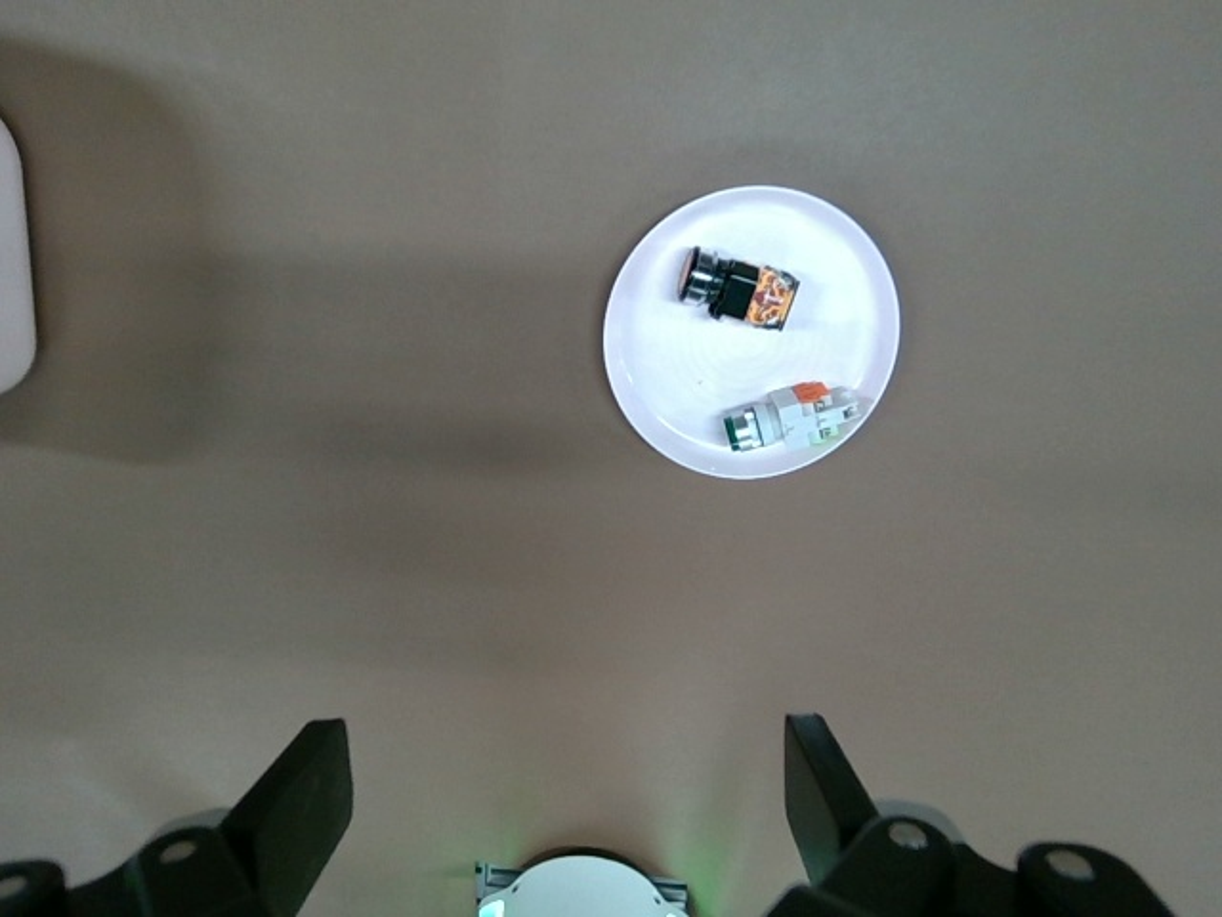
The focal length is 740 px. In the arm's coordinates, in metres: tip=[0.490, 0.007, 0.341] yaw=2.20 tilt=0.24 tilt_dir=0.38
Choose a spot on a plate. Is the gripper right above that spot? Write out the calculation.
Plate: pixel (684, 367)
Going straight down, the gripper lands at: (622, 385)
Offset right in the image ≈ 0.038 m
Offset up in the image ≈ 0.010 m
Image right, in the arm's axes = (cos(yaw), sin(yaw)) = (cos(2.20), sin(2.20)) = (-0.589, 0.808)
Image up, in the arm's axes = (-sin(yaw), cos(yaw)) = (-0.808, -0.589)
Move = offset right · image right + offset up · image up = 0.038 · (-0.589, 0.808) + 0.010 · (-0.808, -0.589) = (-0.030, 0.025) m
New position = tip + move = (0.490, 0.007) + (-0.030, 0.025) = (0.460, 0.032) m
Length of the move = √((-0.030)² + 0.025²) = 0.039 m
Lined up (within 0.02 m)? 0.039 ≥ 0.02, so no
